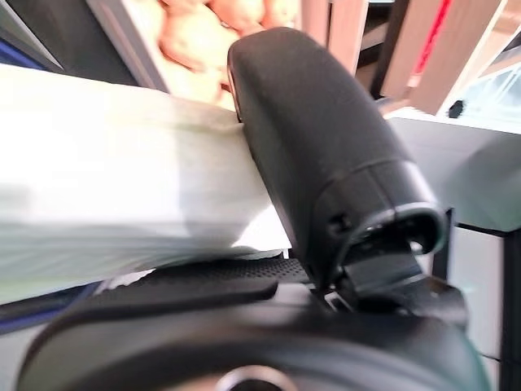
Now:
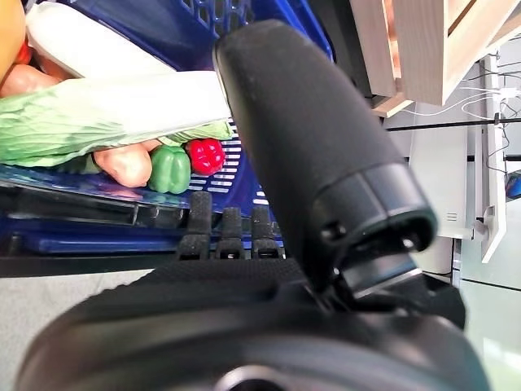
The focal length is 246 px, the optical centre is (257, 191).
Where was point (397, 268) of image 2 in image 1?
on the gripper
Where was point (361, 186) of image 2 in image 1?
moved
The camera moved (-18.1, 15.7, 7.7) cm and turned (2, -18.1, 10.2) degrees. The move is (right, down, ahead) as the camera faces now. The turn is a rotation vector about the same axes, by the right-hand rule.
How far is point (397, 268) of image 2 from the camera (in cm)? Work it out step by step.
In image 1: it moves with the camera, so can't triangulate
Depth by eye ≈ 5.8 cm
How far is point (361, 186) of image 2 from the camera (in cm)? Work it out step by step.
In image 1: it moved, so can't triangulate
Depth by eye ≈ 5.5 cm
